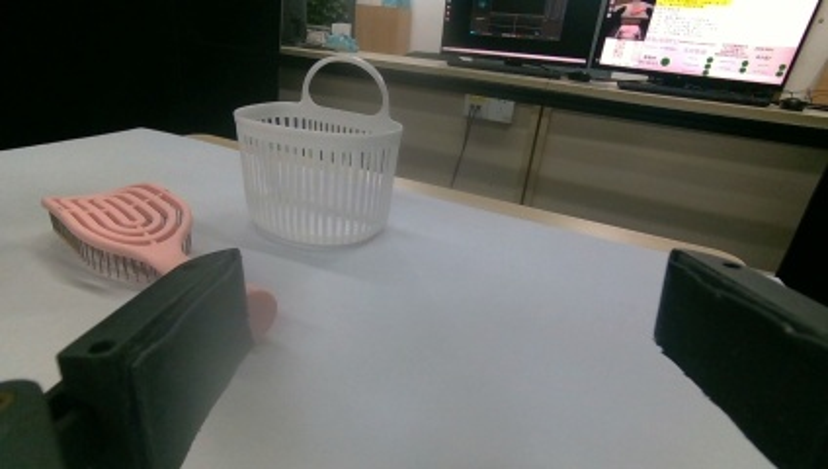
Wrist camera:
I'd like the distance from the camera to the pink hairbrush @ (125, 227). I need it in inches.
11.1 in.
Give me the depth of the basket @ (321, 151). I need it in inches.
12.0 in.
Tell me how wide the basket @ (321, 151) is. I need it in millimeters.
126 mm.
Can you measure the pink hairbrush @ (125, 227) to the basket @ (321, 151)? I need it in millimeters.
140 mm.
